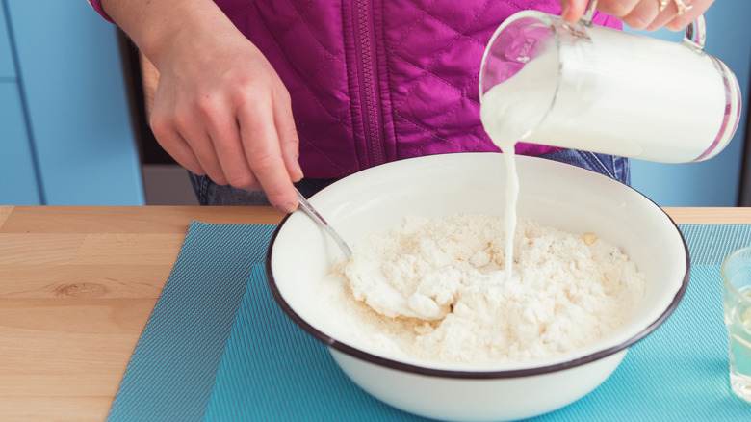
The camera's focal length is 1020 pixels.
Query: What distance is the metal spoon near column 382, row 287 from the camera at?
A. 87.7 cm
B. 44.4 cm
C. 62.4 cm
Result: C. 62.4 cm
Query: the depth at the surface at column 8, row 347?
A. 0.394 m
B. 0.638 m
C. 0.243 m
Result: B. 0.638 m
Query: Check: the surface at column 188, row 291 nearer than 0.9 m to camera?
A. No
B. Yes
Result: B. Yes
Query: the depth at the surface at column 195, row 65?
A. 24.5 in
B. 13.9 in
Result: A. 24.5 in
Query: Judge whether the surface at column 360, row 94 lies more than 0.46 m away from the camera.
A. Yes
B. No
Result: A. Yes
